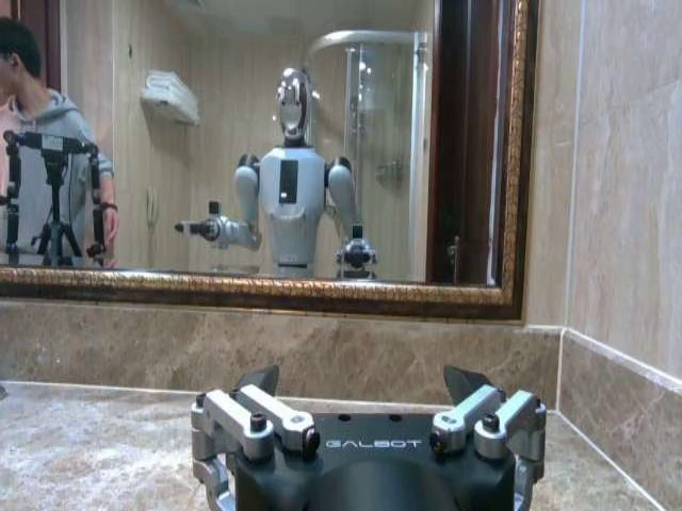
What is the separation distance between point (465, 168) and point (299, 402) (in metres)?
1.209

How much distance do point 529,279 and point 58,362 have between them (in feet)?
3.060

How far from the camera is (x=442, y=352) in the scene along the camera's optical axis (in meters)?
0.652

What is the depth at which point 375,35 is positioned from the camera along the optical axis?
232.9cm

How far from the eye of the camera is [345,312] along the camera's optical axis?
663mm

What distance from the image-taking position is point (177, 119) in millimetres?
2604

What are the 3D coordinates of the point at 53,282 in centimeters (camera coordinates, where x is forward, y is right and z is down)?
(67.4, -56.9, 3.1)

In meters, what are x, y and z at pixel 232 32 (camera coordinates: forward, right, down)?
(2.814, -0.904, -1.411)

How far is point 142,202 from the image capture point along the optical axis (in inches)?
90.16

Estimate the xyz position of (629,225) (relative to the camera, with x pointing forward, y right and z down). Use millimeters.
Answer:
(522, 437, -42)

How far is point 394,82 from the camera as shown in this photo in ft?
7.832

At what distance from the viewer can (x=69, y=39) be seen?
6.795 feet

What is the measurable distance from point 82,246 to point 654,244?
1.982 m

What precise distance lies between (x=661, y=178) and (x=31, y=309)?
109.7 centimetres

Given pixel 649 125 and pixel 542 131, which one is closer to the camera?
pixel 649 125

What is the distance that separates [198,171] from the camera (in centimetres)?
276.2

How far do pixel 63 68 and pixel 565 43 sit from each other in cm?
253.5

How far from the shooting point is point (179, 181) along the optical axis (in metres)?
2.715

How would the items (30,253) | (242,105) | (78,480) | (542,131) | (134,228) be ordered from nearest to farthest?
(78,480) → (542,131) → (30,253) → (134,228) → (242,105)

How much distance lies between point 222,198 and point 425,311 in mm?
2185

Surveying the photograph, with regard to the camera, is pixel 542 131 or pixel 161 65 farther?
pixel 161 65

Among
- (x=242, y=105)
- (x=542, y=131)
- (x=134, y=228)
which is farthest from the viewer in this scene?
(x=242, y=105)
